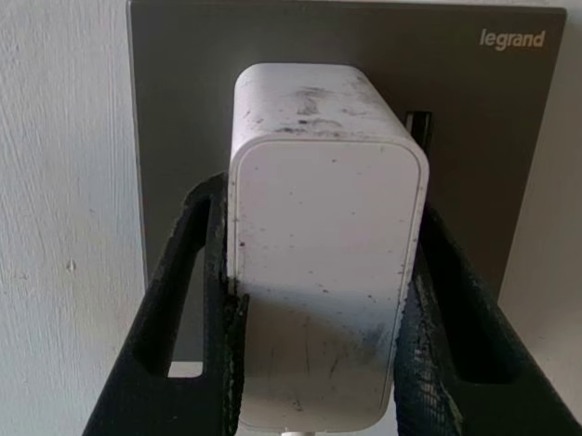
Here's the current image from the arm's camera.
(1) Which is horizontally closer to the image's left edge, the white adapter or the dark grey wall socket?
Solution: the white adapter
(2) With pixel rows counted downward from the top edge, which has the larger row number, the dark grey wall socket or the white adapter?
Solution: the white adapter
